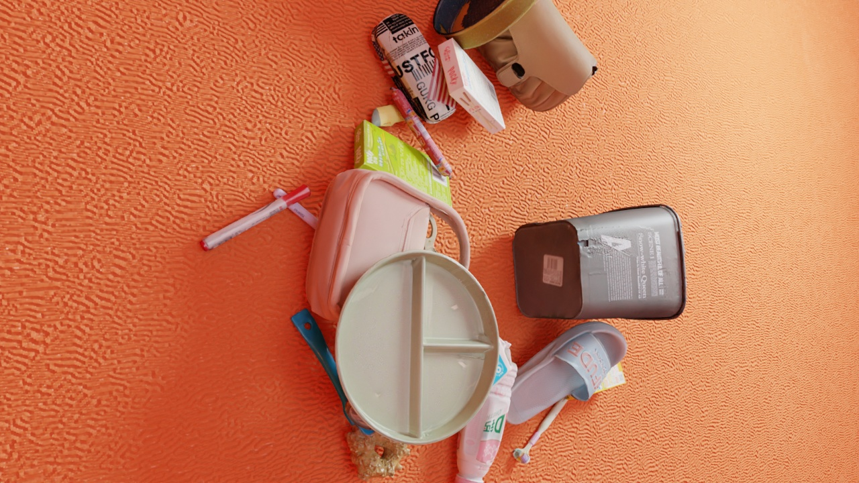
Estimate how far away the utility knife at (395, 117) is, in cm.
90.9
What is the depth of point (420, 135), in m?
0.871
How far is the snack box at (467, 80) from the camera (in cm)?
92.3
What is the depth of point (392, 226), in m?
0.761
